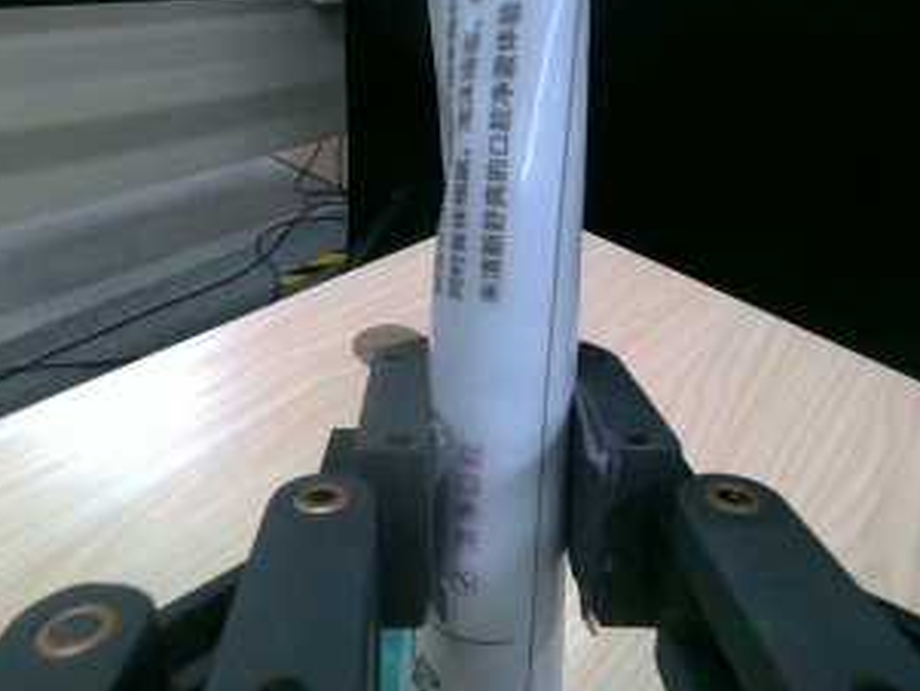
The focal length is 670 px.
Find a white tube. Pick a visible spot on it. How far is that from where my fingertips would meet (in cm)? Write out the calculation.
Where the fingertips would meet: pixel (484, 396), depth ≈ 11.4 cm
White tube: pixel (484, 661), depth ≈ 9.2 cm
Forward = object depth - fingertip depth = 9.2 - 11.4 = -2.2 cm
Right of the fingertips ≈ -0.2 cm
Down from the fingertips ≈ 3.6 cm
Distance = √(forward² + right² + down²) = √((-2.2)² + (-0.2)² + 3.6²) = 4.2 cm
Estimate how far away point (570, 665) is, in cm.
26.2
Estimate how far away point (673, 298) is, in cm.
51.0
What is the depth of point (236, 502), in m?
0.309
